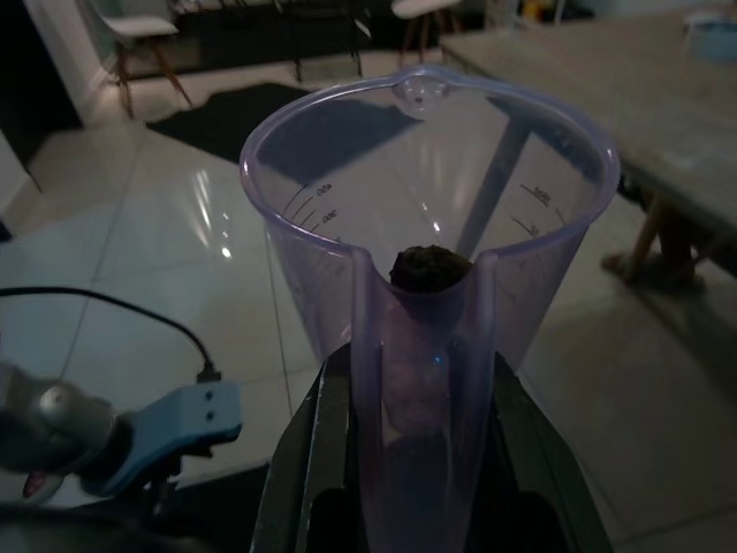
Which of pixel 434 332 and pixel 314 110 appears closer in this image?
pixel 434 332

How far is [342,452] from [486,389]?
2.4cm

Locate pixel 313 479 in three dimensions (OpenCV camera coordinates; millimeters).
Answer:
(-7, 29, 63)

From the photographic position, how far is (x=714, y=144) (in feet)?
1.725

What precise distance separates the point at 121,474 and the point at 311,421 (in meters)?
0.348

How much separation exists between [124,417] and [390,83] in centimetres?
35.0

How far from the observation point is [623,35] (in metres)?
0.899

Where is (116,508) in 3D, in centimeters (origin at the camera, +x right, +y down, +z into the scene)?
(-19.3, 18.5, 35.4)

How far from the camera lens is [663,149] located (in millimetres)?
518

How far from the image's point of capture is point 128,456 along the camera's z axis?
13.68 inches

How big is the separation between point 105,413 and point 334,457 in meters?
0.353

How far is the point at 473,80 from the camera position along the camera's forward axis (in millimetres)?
137

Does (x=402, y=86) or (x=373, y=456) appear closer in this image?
(x=373, y=456)

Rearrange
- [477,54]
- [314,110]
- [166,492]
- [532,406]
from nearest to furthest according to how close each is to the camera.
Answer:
[532,406]
[314,110]
[166,492]
[477,54]

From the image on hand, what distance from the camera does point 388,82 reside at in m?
0.139

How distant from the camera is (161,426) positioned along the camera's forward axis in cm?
35.5

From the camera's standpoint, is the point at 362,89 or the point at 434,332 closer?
the point at 434,332

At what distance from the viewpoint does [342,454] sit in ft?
0.216

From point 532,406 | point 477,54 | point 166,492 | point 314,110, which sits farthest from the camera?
point 477,54

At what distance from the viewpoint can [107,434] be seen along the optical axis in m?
0.340

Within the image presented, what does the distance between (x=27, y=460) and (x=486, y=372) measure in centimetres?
36.2

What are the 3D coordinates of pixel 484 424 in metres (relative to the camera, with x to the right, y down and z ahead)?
(0.018, 0.025, 0.072)

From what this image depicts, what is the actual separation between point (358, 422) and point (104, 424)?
13.44 inches
